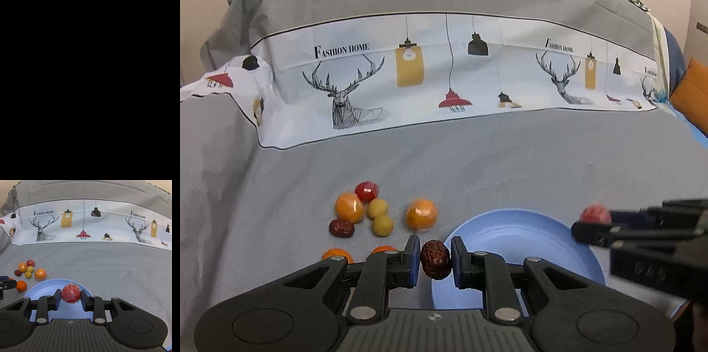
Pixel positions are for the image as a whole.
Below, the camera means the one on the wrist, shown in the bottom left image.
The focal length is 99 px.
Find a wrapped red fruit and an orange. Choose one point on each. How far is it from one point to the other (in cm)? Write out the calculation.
Wrapped red fruit: at (71, 294), depth ≈ 12.7 cm
Orange: at (21, 286), depth ≈ 28.4 cm
Difference across the image ≈ 16.1 cm
Depth difference = 28.4 − 12.7 = 15.7 cm
Straight-line distance = √(difference across the image² + depth difference²) = √(16.1² + 15.7²) = 22.5 cm
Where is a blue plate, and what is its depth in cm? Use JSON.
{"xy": [40, 292], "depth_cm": 27.7}
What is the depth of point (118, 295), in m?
0.26
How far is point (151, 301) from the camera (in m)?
0.23
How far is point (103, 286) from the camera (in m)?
0.29
